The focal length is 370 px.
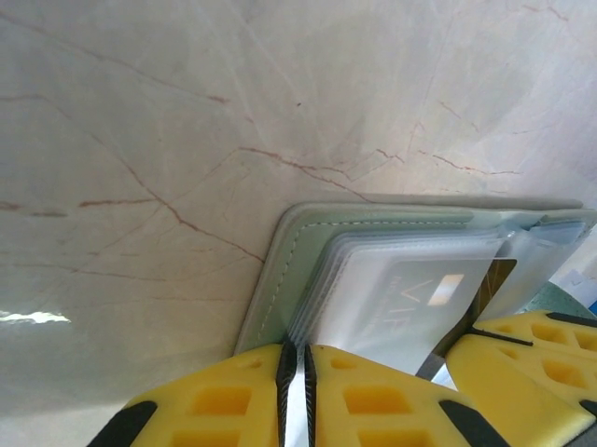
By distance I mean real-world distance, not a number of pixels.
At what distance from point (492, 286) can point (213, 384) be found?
3.79 inches

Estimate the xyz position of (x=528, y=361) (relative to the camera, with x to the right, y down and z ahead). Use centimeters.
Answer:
(7.2, 4.2, 11.1)

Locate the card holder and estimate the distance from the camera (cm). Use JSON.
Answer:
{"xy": [279, 262], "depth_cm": 7.3}

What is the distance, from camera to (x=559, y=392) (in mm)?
99

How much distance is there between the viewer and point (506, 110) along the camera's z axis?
8.4cm

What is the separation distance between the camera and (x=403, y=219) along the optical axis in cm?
8.5

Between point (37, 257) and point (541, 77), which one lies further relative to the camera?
point (541, 77)

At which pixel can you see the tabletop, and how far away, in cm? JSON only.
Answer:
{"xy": [187, 112], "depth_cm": 4.9}

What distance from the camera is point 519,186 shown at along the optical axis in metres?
0.11

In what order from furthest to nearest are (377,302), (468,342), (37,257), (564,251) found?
(564,251), (468,342), (377,302), (37,257)

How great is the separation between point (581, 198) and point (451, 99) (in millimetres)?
112

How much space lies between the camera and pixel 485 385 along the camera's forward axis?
0.376 feet

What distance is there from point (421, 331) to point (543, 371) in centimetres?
3.6

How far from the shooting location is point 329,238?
2.97 inches

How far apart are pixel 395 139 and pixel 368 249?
0.02 m

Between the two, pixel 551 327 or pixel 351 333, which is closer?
pixel 351 333

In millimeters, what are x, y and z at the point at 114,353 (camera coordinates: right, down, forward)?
(-34, 25, 70)

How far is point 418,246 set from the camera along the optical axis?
8.8cm

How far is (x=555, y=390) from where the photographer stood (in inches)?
3.93
